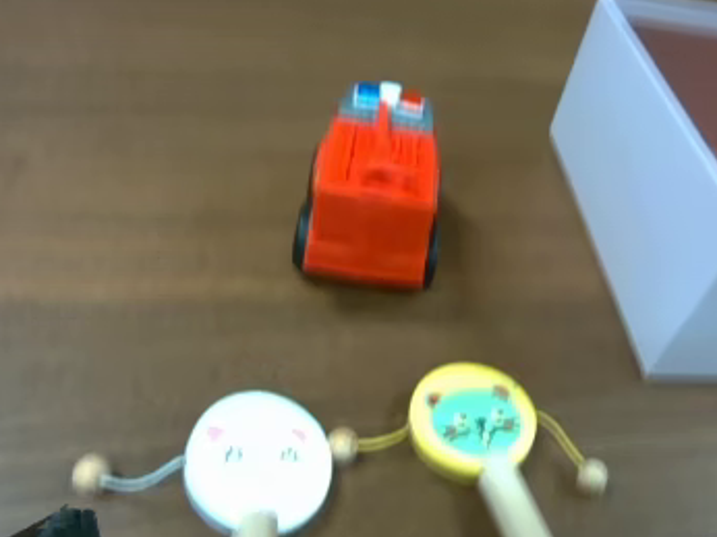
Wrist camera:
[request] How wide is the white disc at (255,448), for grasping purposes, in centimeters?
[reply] Approximately 4.8cm
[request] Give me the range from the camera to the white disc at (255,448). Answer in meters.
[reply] Approximately 0.227m
